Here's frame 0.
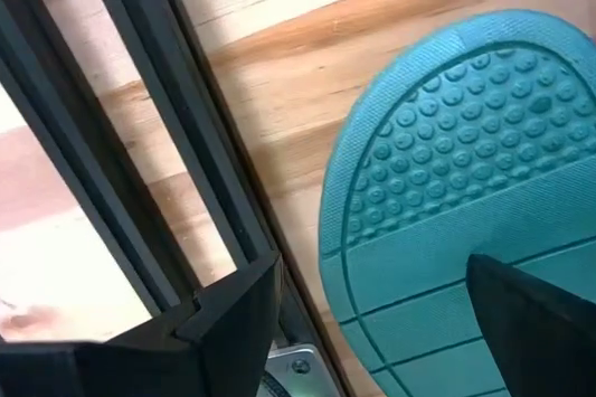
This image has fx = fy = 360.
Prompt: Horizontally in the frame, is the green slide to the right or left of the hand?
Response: Right

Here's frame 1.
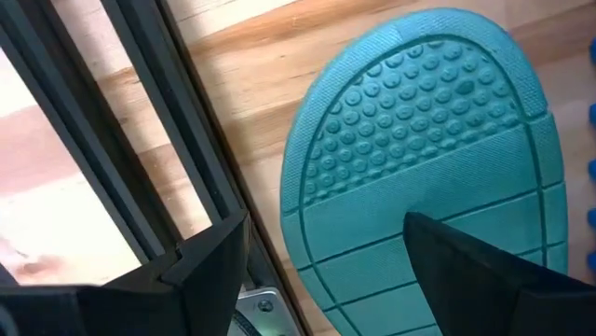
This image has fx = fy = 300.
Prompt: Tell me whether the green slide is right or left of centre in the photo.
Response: Right

